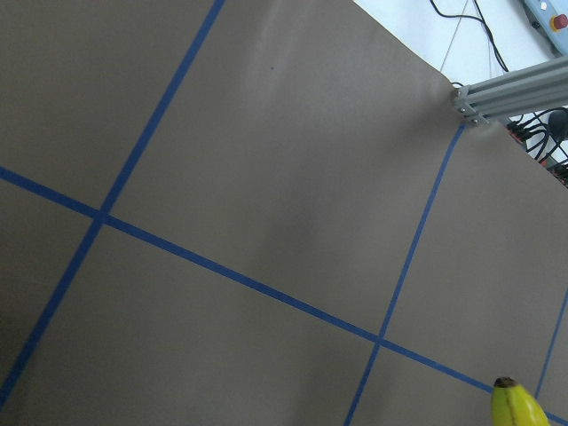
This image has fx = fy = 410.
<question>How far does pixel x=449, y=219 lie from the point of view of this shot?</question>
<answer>about 63.6 cm</answer>
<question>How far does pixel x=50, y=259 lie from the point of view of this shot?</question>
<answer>about 40.1 cm</answer>
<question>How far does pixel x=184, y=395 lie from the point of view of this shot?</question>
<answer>about 46.0 cm</answer>
